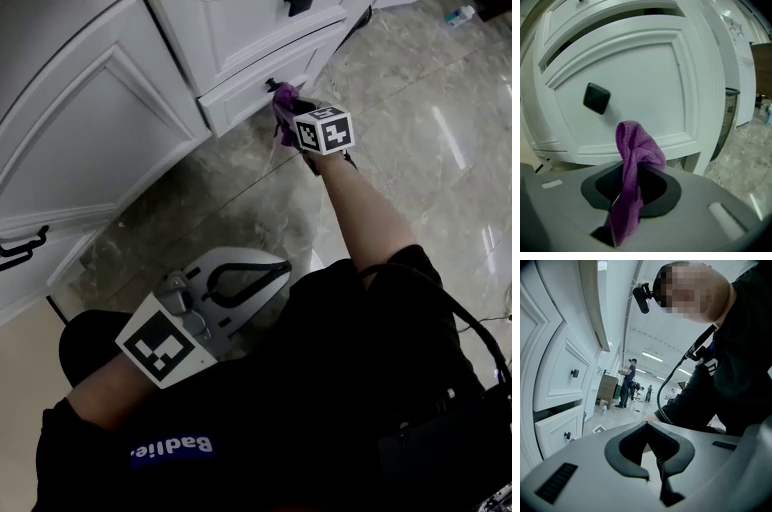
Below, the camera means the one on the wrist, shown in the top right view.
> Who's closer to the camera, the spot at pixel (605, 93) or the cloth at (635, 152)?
The spot at pixel (605, 93).
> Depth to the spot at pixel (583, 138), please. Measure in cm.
About 10.5 centimetres.
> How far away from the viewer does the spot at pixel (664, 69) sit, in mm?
About 77 millimetres.
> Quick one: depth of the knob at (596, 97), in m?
About 0.069 metres.
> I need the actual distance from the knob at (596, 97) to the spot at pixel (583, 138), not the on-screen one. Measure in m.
About 0.087 metres.
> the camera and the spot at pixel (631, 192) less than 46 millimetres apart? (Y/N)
N.
